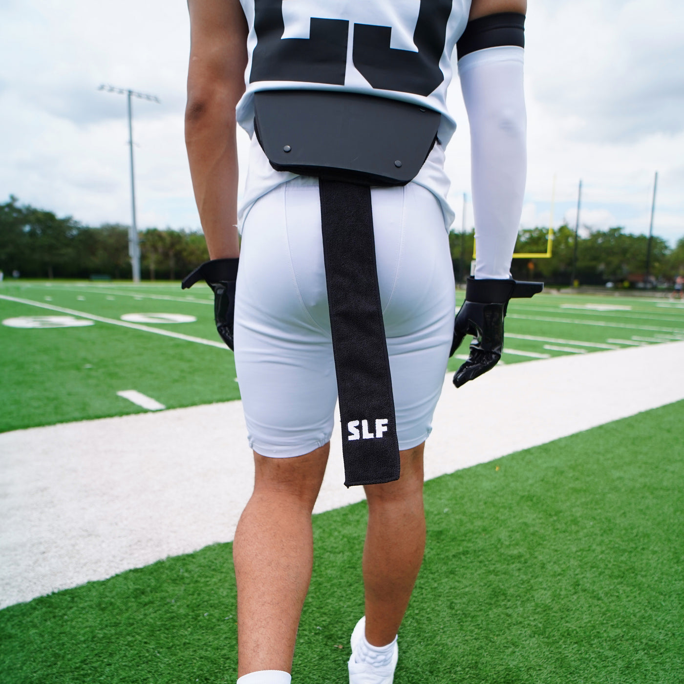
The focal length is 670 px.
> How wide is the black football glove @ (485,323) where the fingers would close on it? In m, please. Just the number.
0.089
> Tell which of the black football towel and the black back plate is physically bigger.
black football towel
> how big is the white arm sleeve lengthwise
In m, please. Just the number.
0.402
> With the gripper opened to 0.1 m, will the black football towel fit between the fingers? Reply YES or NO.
YES
